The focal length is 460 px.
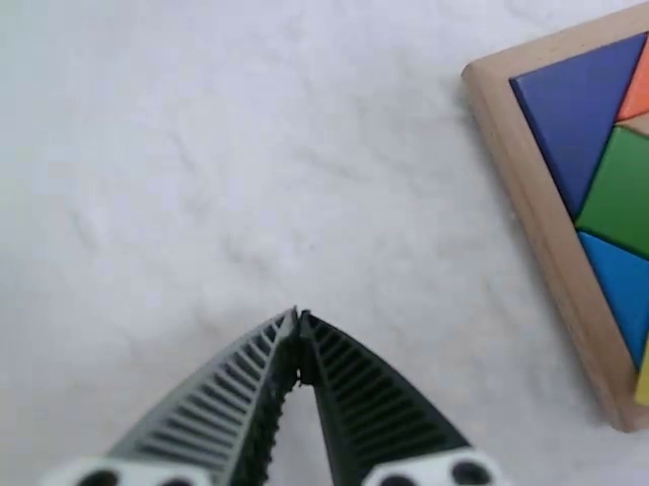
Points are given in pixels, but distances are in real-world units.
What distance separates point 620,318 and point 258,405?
104 millimetres

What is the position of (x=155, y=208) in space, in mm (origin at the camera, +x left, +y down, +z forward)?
(56, -13, 153)

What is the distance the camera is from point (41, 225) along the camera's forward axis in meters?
0.16

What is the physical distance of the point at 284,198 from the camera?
0.15 meters

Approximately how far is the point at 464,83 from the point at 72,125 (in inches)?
5.29

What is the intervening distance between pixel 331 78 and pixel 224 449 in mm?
121

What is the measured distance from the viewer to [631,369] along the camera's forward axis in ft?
0.43

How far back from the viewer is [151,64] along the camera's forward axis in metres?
0.16

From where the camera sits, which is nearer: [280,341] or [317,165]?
[280,341]

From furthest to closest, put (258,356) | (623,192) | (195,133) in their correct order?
(195,133)
(623,192)
(258,356)

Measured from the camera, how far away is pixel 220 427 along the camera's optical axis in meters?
0.09

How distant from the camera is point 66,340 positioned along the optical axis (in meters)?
0.15

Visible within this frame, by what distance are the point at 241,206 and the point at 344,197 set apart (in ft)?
0.11

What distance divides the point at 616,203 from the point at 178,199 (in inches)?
5.26

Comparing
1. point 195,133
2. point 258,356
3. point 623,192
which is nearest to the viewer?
point 258,356

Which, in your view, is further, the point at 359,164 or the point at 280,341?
the point at 359,164

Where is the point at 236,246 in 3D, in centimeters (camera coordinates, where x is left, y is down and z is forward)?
(2.8, 0.0, 14.9)

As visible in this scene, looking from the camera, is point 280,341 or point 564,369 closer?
point 280,341

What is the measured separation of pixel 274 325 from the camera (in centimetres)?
11.7

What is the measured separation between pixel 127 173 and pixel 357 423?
115 millimetres

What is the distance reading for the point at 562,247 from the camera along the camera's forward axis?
135 millimetres

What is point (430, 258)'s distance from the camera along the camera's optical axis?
0.473 ft

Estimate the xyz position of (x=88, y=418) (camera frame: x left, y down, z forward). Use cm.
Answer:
(7.4, 5.4, 14.4)
